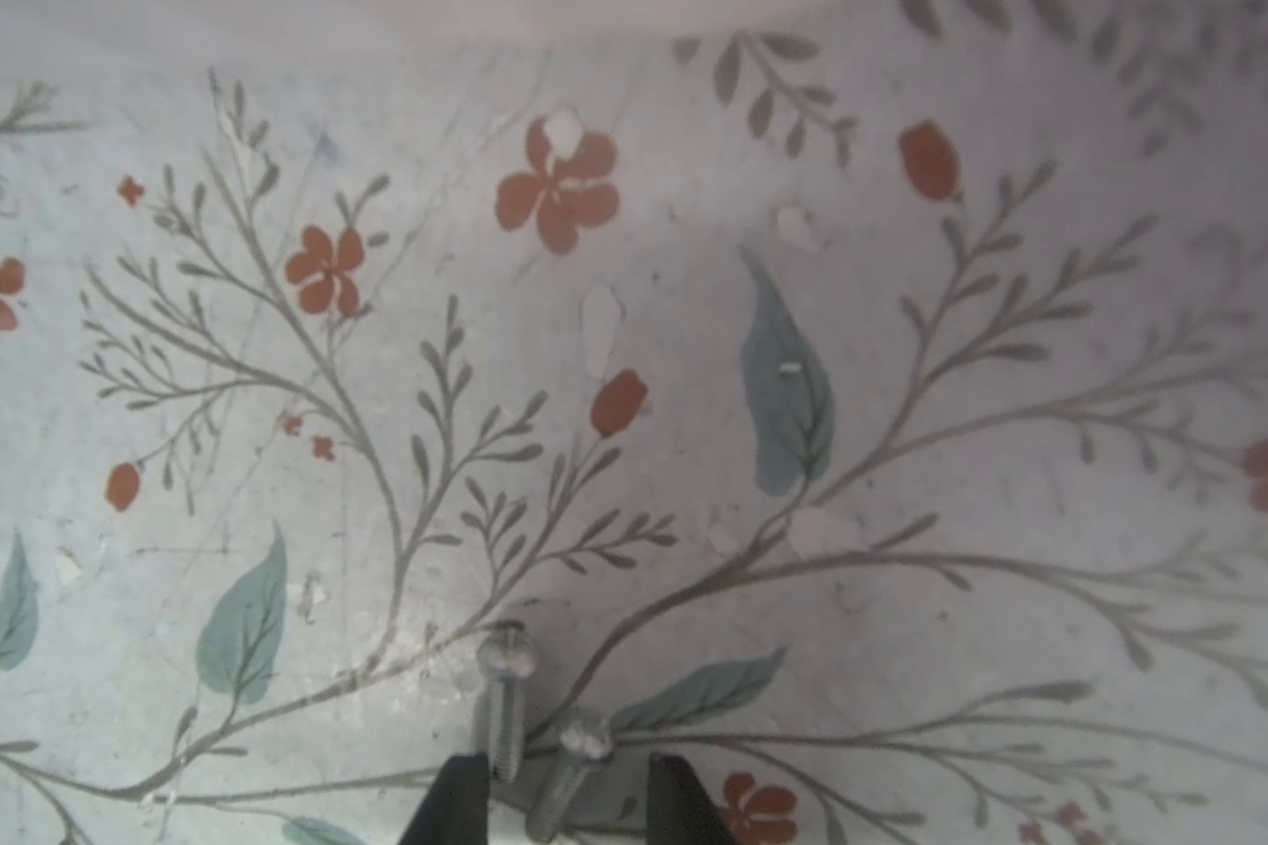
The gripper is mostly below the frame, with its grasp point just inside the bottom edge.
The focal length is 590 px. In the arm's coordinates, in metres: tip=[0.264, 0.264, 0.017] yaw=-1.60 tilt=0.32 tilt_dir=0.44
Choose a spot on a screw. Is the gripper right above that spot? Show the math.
Screw: pixel (585, 736)
Going straight down, the gripper lands at: (572, 770)
Offset right in the image ≈ 0.003 m
Offset up in the image ≈ 0.006 m
Image right, in the arm's axes = (cos(yaw), sin(yaw)) = (cos(-1.60), sin(-1.60)) = (-0.029, -1.000)
Image up, in the arm's axes = (-sin(yaw), cos(yaw)) = (1.000, -0.029)
Move = offset right * image right + offset up * image up = 0.003 * (-0.029, -1.000) + 0.006 * (1.000, -0.029) = (0.006, -0.003) m
Target = tip + move = (0.264, 0.264) + (0.006, -0.003) = (0.270, 0.261) m
Length of the move = sqrt(0.006^2 + (-0.003)^2) = 0.007 m
Lined up (within 0.02 m)? 0.007 < 0.02, so yes
